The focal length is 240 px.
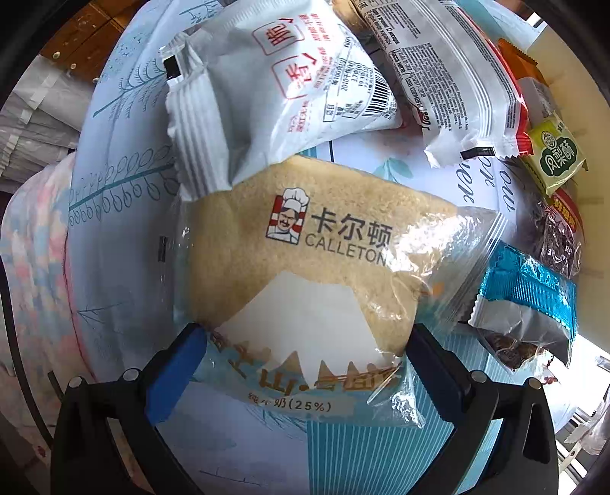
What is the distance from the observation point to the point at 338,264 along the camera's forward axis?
74mm

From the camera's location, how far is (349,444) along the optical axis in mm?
92

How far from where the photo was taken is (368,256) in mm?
73

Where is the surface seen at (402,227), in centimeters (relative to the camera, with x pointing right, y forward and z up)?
(3.3, 7.2, 1.0)

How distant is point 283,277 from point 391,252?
3.6 centimetres

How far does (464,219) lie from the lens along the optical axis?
75mm

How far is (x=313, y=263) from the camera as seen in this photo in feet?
0.242

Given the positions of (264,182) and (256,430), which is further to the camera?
(256,430)

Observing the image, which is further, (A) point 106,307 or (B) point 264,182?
(A) point 106,307

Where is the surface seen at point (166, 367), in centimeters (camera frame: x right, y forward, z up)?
(-4.6, 6.2, -3.6)

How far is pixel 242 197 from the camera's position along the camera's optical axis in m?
0.073

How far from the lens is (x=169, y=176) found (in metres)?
0.090

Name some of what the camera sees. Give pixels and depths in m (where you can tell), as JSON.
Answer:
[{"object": "clear-wrapped Calleton bread packet", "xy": [305, 267]}, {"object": "blue patterned cloth", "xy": [114, 229], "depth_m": 0.094}]

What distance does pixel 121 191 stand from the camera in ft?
0.302

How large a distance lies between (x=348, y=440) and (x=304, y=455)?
2.7cm

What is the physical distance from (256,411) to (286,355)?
47 mm

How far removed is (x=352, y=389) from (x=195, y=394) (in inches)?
3.11
